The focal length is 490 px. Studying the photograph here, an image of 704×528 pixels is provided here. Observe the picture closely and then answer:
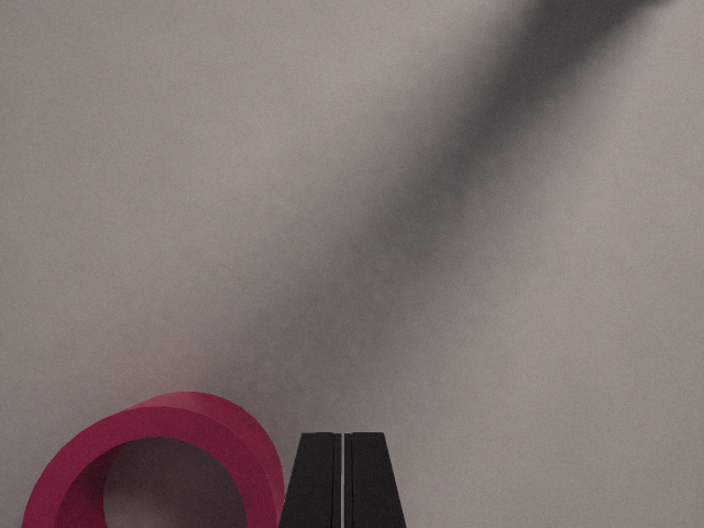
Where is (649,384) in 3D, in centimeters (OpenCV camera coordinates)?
(16.3, 6.6, 27.0)

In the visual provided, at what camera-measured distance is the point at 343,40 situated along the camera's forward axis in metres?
0.282

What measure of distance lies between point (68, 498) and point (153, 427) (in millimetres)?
46

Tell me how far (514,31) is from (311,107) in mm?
129

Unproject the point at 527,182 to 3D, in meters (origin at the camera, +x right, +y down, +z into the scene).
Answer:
(0.100, -0.047, 0.279)

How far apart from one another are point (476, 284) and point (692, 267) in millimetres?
126

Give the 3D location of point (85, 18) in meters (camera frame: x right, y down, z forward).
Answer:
(-0.147, -0.136, 0.272)

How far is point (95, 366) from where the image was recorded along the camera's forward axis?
249mm

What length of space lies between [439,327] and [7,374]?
0.221 m

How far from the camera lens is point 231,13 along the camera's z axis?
279 mm

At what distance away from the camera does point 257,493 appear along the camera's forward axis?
0.663 feet

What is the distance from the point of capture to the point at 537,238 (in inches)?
10.85

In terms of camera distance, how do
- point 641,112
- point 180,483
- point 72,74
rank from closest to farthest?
point 180,483 < point 72,74 < point 641,112

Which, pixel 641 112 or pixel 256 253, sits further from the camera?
pixel 641 112

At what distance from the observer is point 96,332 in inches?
9.89

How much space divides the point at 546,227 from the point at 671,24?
15.3 centimetres

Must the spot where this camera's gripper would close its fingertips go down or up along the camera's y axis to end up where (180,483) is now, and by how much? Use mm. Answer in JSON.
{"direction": "down", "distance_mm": 66}

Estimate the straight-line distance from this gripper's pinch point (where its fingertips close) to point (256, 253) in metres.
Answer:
0.163

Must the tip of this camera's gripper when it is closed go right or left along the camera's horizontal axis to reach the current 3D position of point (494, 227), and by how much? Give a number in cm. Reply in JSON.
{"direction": "right", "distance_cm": 8.2}

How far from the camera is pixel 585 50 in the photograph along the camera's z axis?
29.3 centimetres

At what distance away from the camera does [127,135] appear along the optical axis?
26.6 cm

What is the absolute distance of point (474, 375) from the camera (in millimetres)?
263

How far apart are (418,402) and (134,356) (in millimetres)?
148

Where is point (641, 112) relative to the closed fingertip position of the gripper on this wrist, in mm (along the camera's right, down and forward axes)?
(173, -133, 176)

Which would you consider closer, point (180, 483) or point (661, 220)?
point (180, 483)

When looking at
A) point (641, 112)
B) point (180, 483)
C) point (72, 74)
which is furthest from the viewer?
point (641, 112)
